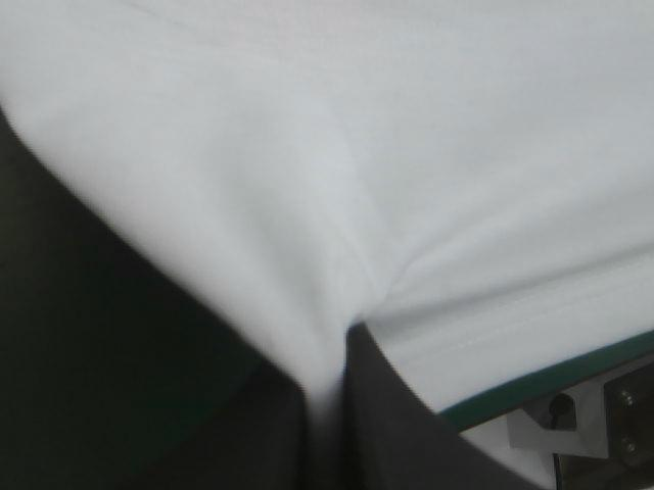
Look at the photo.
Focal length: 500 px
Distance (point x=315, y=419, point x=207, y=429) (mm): 23
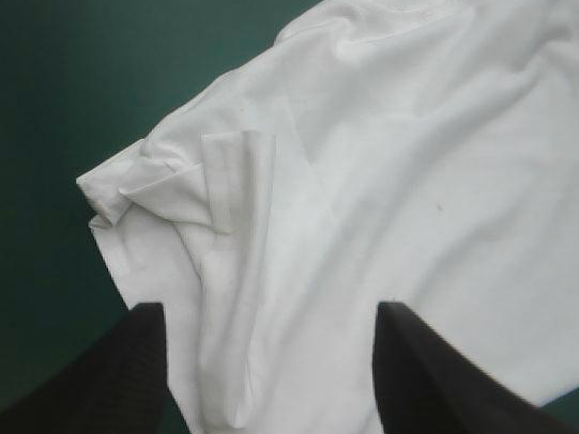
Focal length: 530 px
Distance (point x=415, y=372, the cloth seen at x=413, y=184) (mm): 293
